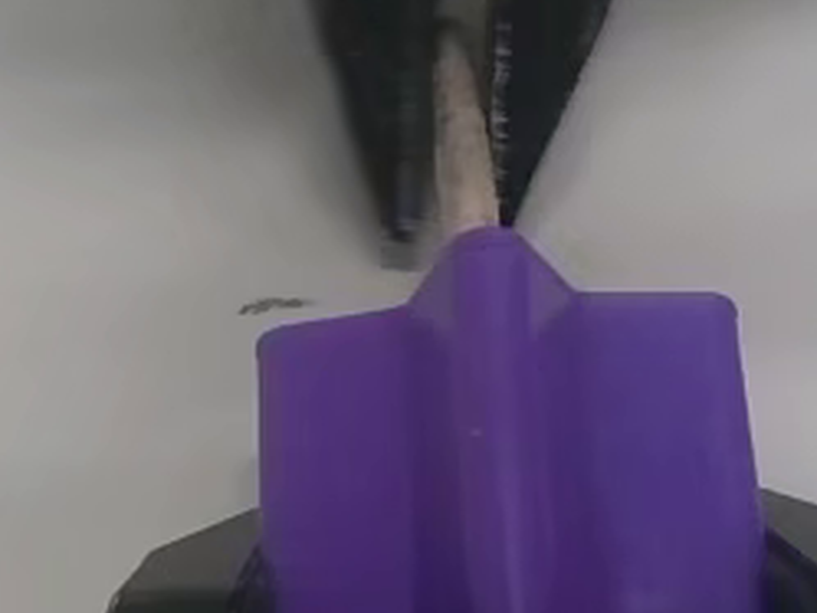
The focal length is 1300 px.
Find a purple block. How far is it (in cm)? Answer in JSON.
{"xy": [516, 535], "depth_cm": 7.4}
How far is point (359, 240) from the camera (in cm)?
11.4
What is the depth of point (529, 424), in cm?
7.7
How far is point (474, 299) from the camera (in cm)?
7.9
